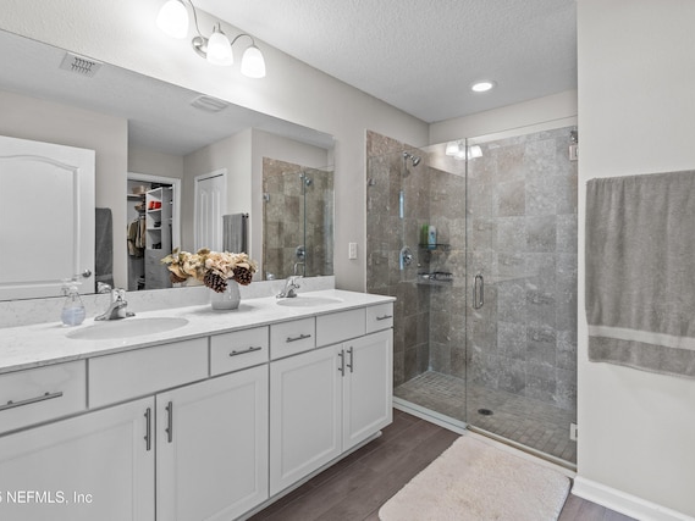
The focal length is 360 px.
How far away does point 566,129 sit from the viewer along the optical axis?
2.40m

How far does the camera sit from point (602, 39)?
173cm

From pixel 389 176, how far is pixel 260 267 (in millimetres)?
1396

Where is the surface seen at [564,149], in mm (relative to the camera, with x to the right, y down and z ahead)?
(1450, -741, 2422)

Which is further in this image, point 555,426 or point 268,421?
point 555,426

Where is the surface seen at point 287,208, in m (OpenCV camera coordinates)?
(-0.40, -0.35, 2.41)

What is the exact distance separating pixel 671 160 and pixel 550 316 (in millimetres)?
1303

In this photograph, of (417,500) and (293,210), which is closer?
(417,500)

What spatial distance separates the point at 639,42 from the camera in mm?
1633

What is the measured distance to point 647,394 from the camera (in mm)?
1638

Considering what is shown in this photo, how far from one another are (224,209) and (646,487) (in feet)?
8.09

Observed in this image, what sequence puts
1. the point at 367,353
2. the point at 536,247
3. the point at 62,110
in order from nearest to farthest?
the point at 62,110, the point at 367,353, the point at 536,247

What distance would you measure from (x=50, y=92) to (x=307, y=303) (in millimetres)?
1578

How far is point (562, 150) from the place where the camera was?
243cm

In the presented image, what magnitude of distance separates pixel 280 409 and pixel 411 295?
179 cm

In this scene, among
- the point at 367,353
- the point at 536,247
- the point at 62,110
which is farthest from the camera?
the point at 536,247

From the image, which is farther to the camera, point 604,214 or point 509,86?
point 509,86

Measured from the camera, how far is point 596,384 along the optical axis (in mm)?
1773

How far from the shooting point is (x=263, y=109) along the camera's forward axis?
2.19 metres

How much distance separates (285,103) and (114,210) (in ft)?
3.96

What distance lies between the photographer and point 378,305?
86.8 inches

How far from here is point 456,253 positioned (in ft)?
9.94

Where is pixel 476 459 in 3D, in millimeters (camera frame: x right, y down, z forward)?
(747, 1146, 2094)
